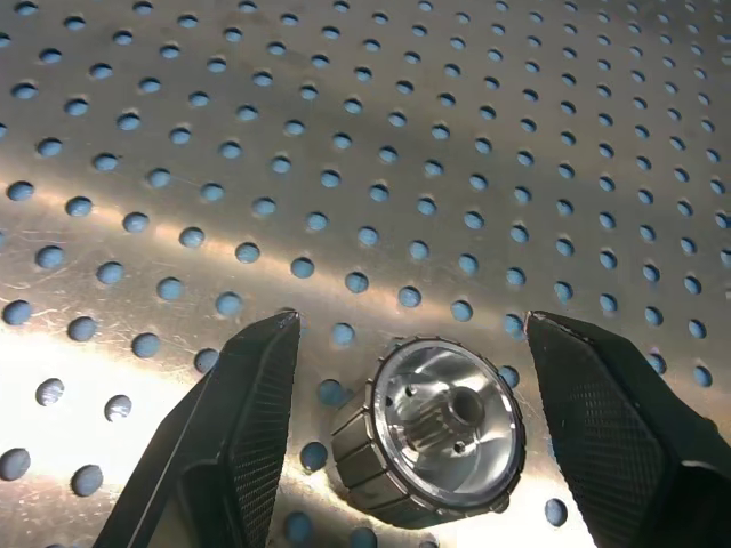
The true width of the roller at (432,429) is 4.6 centimetres.
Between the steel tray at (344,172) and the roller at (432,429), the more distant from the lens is the steel tray.
